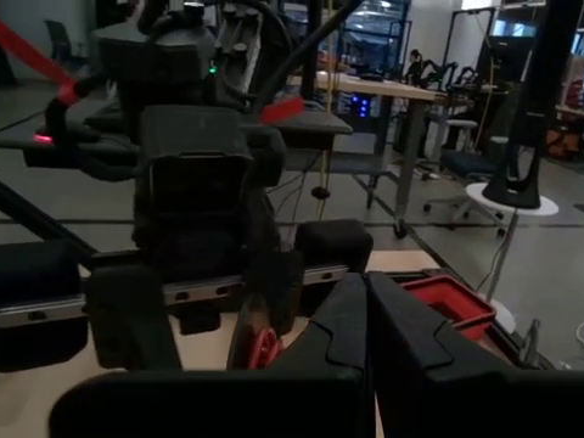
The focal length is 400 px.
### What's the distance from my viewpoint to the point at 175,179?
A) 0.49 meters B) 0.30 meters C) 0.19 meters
C)

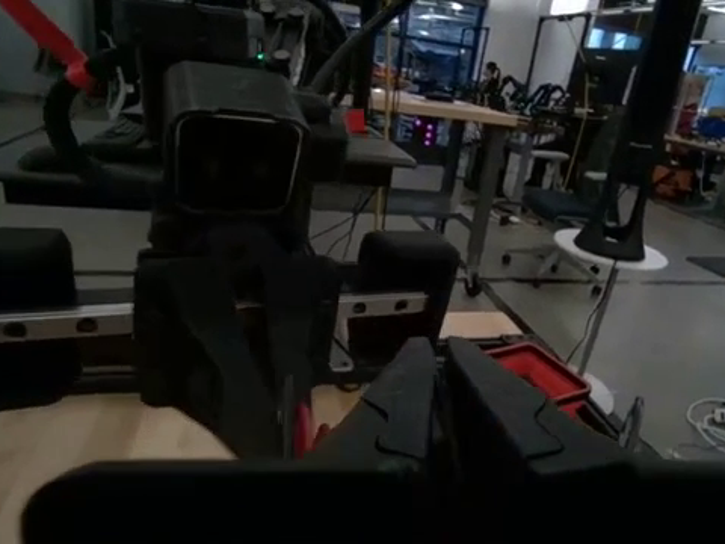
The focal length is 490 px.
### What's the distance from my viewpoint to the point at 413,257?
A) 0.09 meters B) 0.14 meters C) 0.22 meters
C)

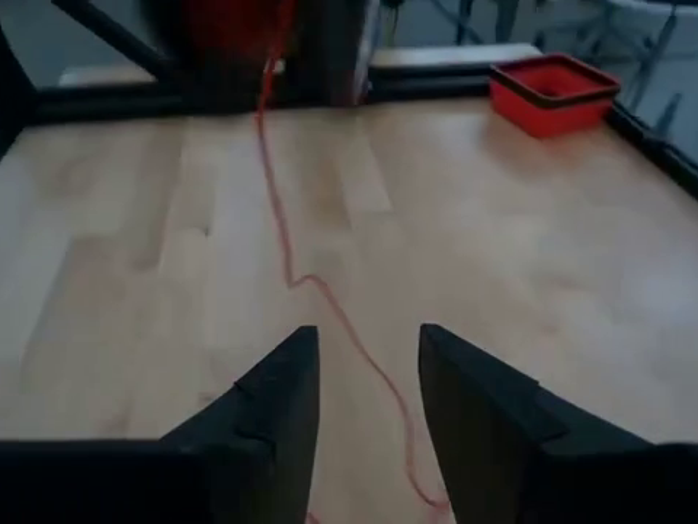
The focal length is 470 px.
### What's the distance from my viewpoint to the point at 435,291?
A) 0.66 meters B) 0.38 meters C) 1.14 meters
B)

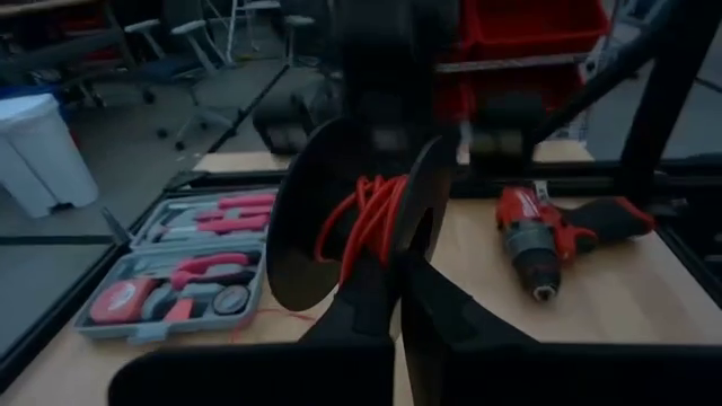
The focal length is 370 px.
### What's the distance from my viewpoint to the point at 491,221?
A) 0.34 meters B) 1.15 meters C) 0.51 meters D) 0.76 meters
C)

